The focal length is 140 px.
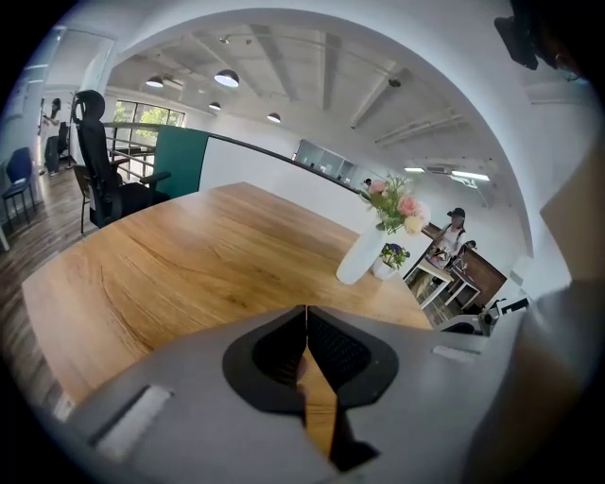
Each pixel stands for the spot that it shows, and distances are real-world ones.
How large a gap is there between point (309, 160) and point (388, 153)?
3.071 metres

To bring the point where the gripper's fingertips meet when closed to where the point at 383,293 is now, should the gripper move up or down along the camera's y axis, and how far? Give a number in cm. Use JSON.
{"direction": "down", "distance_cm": 13.3}

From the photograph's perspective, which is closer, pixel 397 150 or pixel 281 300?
pixel 281 300

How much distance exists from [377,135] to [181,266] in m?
6.133

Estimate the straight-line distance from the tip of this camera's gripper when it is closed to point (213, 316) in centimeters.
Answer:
17.4

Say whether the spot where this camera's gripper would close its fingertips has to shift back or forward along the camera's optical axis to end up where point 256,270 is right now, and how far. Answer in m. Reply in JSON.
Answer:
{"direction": "forward", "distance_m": 0.188}

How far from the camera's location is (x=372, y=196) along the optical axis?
31.3cm

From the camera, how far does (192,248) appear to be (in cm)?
26.1

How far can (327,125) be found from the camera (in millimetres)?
4313

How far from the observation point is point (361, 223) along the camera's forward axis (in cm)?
89.0

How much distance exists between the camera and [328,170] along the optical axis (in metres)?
5.113

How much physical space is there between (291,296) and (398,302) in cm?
39.6

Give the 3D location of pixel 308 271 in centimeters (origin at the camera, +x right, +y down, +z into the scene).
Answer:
(1.0, 8.9, 37.5)

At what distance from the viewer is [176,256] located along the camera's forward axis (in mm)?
224

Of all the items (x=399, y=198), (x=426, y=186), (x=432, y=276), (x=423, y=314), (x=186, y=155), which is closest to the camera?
(x=399, y=198)

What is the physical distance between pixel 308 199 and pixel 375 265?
1.777 ft

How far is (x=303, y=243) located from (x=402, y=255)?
14.28 inches

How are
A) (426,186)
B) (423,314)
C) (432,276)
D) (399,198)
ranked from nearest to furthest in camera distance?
(399,198)
(423,314)
(432,276)
(426,186)

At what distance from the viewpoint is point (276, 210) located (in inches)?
25.41

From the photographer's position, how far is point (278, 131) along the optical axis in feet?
14.984

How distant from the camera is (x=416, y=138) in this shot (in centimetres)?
302.8

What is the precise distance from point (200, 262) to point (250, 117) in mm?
6502

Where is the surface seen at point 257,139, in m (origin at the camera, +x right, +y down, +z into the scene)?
(-1.837, -3.847, 4.735)

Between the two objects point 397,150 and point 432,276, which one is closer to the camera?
point 432,276

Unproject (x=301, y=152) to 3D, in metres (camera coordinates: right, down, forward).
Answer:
(-0.148, -3.239, 4.904)

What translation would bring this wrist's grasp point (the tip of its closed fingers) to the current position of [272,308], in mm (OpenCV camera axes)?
(-66, 73, 128)

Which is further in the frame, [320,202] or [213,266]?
[320,202]
